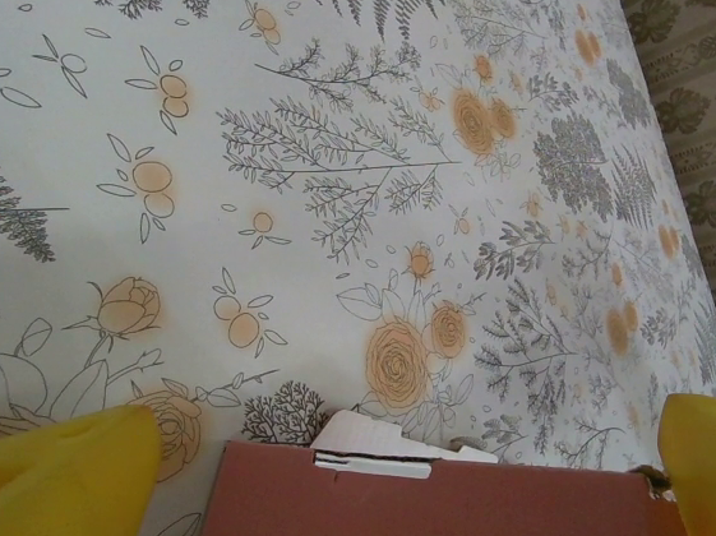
fingertip-to-sheet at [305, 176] lateral offset (millimetres) ... 41 left
in-hand camera vertical offset from the gripper axis to the sheet (millimetres) ... 3 up
the sheet depth from viewpoint (millimetres) ... 215
